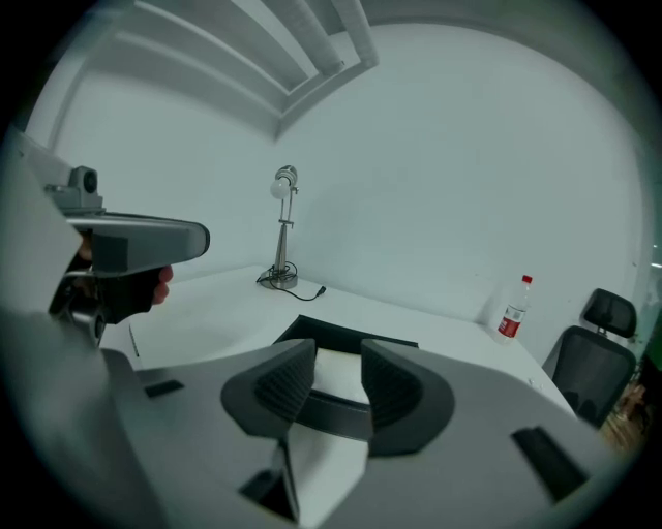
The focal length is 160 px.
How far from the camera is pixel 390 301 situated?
0.577m

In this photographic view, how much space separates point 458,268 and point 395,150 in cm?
49.2

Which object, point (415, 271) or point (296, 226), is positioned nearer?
point (415, 271)

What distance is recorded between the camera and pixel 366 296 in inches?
24.23

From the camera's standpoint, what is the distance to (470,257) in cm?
44.0

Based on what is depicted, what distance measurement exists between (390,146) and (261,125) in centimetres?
67.0

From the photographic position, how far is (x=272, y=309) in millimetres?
429

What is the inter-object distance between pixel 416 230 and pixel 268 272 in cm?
59.8

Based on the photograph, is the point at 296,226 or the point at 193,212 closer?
the point at 193,212

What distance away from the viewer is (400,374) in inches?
2.51

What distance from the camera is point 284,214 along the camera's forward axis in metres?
0.717

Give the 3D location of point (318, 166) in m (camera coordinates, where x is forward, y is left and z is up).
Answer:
(0.635, 0.065, 0.430)

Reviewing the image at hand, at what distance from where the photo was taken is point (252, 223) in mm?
754

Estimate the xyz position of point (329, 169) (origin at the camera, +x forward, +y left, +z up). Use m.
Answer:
(0.615, 0.014, 0.400)

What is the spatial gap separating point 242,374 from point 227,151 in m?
0.841

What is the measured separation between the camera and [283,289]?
22.16 inches

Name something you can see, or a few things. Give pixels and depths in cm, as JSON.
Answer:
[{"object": "container", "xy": [310, 329], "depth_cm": 25.1}, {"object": "tissue", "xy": [335, 374], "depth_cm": 17.9}]
